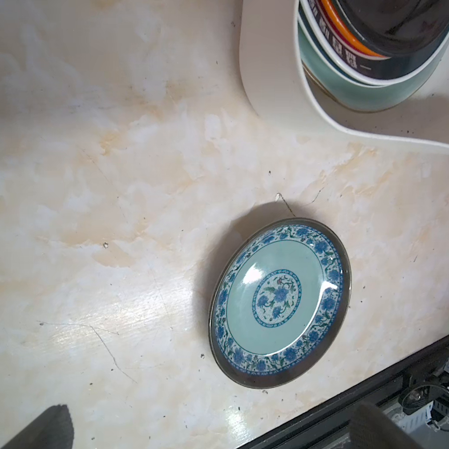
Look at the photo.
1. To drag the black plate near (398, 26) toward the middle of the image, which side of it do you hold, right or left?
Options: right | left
left
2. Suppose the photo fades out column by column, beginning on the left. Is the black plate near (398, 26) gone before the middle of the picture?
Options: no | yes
no
